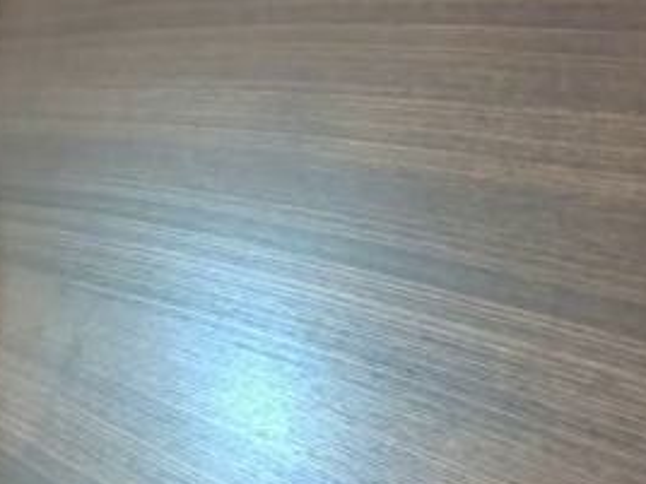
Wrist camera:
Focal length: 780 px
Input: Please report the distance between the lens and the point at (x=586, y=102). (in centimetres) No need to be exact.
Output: 35 centimetres
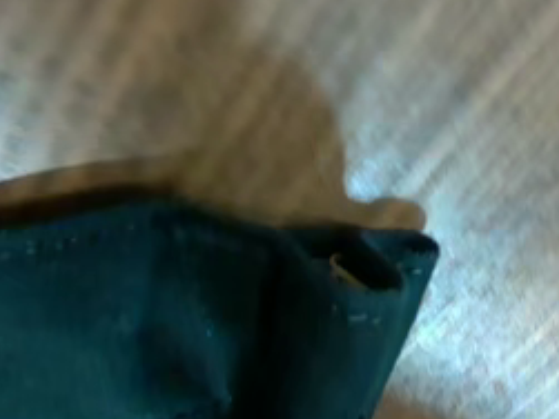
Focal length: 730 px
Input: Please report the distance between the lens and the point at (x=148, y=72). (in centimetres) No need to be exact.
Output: 7 centimetres
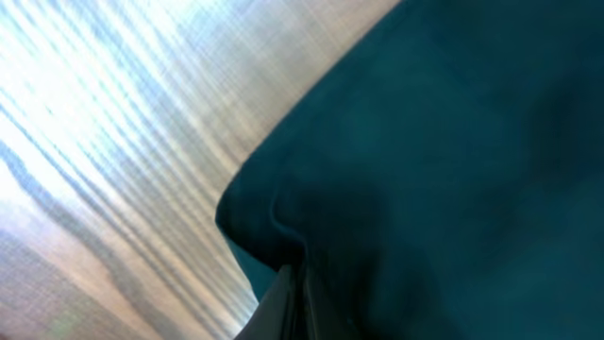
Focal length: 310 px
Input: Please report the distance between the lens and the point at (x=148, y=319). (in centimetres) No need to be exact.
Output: 20 centimetres
